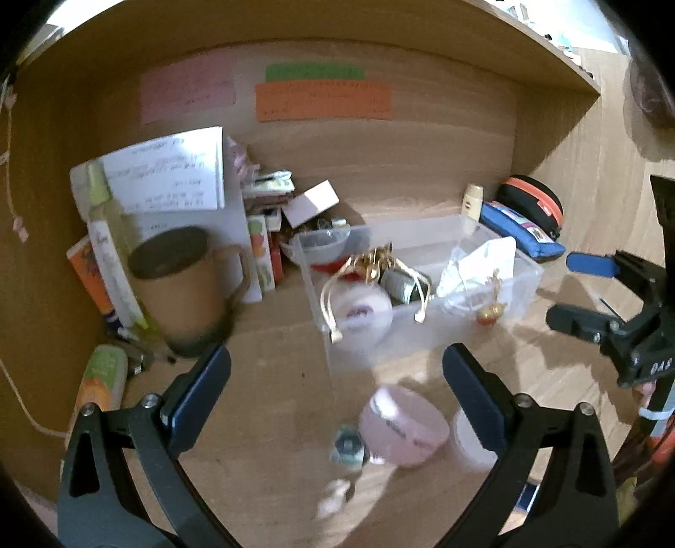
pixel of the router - not in this picture
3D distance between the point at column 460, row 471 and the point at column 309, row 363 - 17.1cm
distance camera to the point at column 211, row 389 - 8.2cm
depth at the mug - 19.9cm
